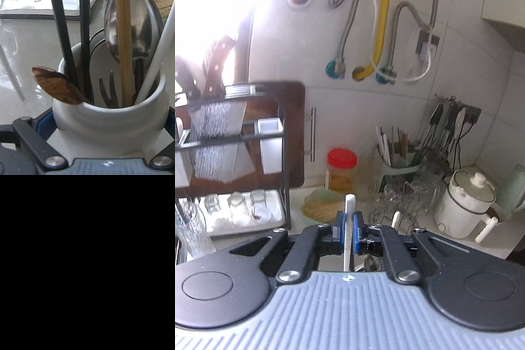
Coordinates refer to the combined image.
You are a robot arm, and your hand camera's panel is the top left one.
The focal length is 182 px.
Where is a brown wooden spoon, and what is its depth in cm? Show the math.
Pixel: (57, 85)
Endpoints: (50, 95), (67, 77)
Size in the image = sqrt((67 - 50)^2 + (95 - 77)^2) = 25 px
Physical size: about 1.2 cm
Depth = focal length * physical size / size in the image = 182 * 1.2 / 25 = 8.7 cm
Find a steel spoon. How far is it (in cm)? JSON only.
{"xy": [141, 24], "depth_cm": 9.3}
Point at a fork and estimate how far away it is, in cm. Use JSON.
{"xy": [110, 101], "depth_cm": 10.1}
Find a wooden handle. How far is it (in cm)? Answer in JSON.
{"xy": [121, 11], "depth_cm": 7.5}
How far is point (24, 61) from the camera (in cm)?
29.5
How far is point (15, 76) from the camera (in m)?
0.267
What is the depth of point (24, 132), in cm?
7.0
